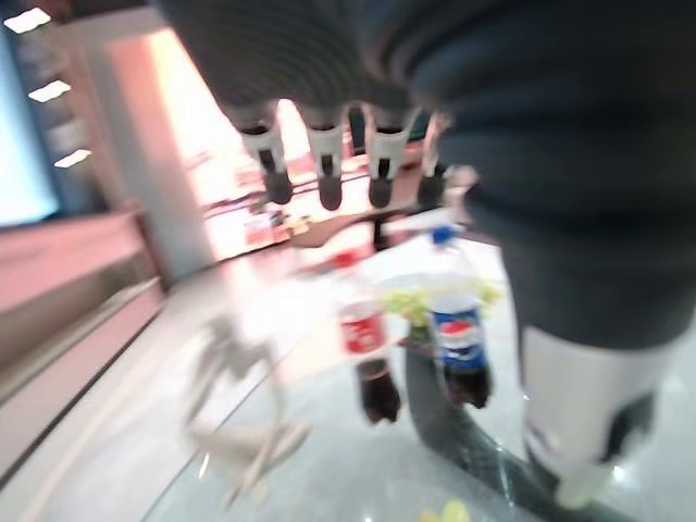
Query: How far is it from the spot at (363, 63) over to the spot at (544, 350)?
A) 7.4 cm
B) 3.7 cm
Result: A
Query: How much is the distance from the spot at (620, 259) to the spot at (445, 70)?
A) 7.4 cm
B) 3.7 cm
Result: B
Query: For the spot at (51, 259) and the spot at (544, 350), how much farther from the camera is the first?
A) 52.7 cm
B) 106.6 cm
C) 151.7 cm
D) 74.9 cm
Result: C
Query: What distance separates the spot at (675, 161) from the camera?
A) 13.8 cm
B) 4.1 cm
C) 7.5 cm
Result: B
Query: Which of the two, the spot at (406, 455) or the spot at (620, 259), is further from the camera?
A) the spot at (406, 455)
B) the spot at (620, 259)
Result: A
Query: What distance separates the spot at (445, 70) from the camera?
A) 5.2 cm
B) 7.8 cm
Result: A
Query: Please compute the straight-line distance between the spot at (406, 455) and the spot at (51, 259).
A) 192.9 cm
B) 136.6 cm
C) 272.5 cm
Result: A
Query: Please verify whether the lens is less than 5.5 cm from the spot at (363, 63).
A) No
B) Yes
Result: A
